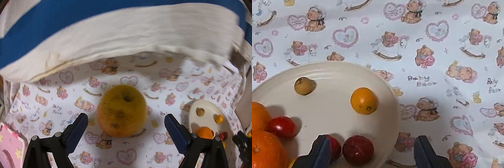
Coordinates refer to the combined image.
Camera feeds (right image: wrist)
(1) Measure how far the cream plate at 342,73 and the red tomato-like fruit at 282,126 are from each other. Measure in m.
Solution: 0.106 m
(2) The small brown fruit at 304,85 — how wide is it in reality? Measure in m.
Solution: 0.025 m
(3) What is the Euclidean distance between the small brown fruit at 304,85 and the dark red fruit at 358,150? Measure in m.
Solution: 0.121 m
